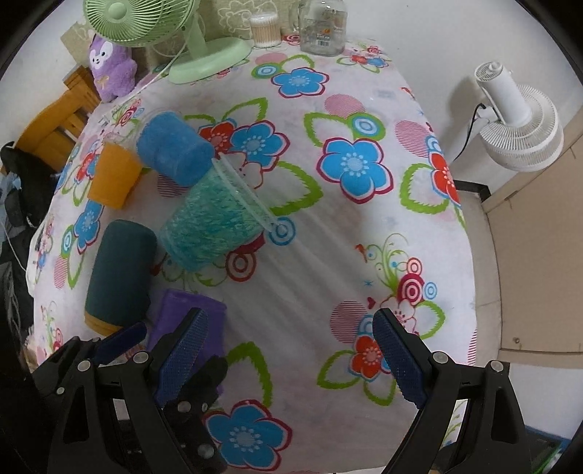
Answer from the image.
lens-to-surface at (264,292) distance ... 19 centimetres.
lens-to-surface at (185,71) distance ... 28 centimetres.
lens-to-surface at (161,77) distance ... 32 centimetres.
